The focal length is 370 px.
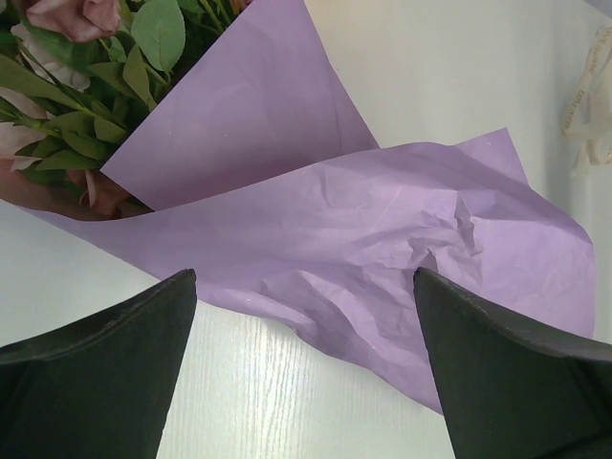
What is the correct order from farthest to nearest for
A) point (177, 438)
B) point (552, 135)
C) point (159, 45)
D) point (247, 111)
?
point (552, 135)
point (177, 438)
point (247, 111)
point (159, 45)

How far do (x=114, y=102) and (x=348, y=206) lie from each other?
138 mm

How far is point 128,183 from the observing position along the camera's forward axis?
20.4 centimetres

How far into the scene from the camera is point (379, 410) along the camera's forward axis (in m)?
0.361

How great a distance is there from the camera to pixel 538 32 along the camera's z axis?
1.886 ft

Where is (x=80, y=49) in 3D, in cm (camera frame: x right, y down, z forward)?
(-10.8, -8.7, 17.5)

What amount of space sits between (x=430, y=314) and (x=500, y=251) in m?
0.125

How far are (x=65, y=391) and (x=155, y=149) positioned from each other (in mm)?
163

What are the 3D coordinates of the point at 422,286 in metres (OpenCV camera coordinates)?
(0.042, 0.020, 0.138)

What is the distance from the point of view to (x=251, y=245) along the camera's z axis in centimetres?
21.8

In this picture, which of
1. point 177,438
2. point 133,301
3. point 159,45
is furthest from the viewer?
point 177,438

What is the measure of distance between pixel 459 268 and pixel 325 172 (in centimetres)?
10.2

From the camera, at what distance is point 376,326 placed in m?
0.254

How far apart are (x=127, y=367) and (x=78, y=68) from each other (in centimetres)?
15.9

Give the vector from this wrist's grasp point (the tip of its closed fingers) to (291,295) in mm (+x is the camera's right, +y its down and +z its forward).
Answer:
(-10, 24, 98)

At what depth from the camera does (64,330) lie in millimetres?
88

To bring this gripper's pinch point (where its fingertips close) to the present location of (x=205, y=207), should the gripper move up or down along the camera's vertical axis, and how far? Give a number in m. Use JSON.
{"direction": "up", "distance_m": 0.032}

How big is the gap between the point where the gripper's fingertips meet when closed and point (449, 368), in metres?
0.062

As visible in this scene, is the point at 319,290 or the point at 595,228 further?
the point at 595,228

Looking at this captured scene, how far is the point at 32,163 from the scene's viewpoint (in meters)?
0.206

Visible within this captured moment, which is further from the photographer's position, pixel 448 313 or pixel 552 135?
pixel 552 135

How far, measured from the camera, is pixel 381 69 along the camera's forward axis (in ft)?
1.330

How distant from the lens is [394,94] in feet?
1.351

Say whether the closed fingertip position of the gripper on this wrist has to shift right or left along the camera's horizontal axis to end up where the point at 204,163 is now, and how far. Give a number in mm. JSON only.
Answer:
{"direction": "left", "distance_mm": 61}

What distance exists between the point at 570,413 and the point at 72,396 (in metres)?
0.090

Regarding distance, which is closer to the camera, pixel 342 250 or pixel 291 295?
pixel 342 250

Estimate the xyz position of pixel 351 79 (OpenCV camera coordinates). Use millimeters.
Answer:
(44, -160, 390)
